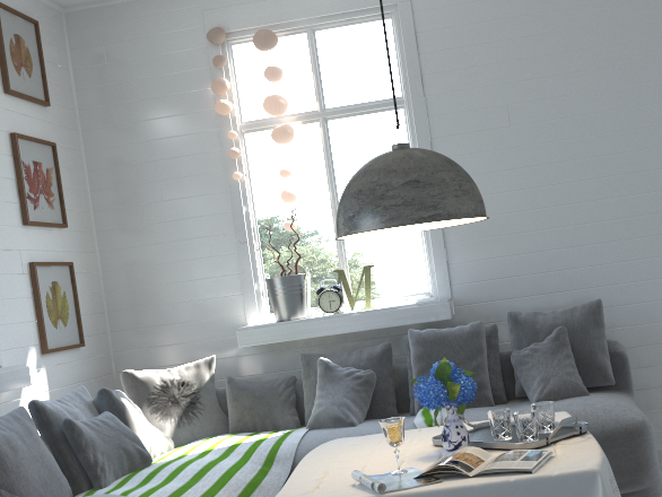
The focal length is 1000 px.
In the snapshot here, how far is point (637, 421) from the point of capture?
5.43 meters

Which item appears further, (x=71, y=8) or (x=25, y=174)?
(x=71, y=8)

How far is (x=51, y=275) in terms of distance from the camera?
261 inches

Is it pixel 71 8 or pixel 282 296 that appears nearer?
pixel 282 296

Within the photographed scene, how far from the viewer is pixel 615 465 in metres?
5.39

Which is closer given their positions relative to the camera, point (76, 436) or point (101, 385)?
point (76, 436)

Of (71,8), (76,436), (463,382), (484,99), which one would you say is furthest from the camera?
(71,8)

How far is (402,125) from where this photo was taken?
7113 mm

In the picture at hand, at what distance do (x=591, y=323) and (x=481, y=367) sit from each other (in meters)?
0.77

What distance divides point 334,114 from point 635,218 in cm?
222

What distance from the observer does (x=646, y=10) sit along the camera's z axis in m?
6.74

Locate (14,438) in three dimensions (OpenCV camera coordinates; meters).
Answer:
(-1.52, 0.92, 4.91)

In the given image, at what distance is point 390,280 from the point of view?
711cm

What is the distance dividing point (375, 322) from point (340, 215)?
308 centimetres

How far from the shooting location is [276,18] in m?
7.21

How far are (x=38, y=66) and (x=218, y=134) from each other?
4.15ft

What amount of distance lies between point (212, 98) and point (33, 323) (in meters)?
2.06

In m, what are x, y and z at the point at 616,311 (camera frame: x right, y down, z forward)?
(1.96, 0.43, 6.75)

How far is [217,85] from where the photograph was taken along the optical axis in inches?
283

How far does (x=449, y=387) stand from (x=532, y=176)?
343 centimetres

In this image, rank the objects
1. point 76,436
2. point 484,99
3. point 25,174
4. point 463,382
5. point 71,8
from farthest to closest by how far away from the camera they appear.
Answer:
point 71,8
point 484,99
point 25,174
point 76,436
point 463,382

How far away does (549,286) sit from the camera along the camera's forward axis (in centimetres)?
683

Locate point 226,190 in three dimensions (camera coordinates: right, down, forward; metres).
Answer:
(-0.74, -0.41, 7.27)
